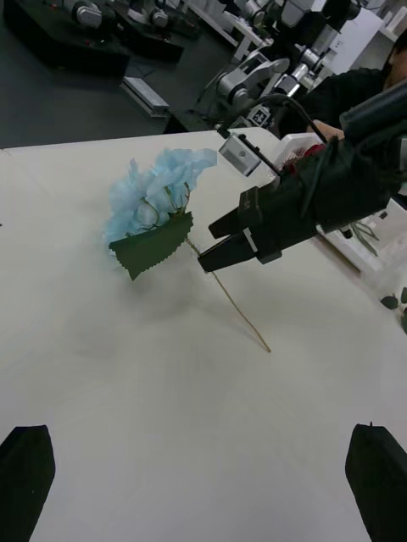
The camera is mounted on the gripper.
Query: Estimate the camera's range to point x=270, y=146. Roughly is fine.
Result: 1007 mm
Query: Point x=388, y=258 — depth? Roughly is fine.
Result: 772 mm
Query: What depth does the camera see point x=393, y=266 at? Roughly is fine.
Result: 687 mm
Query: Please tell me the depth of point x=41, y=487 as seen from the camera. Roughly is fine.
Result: 97 mm
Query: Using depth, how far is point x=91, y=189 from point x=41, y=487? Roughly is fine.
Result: 438 mm
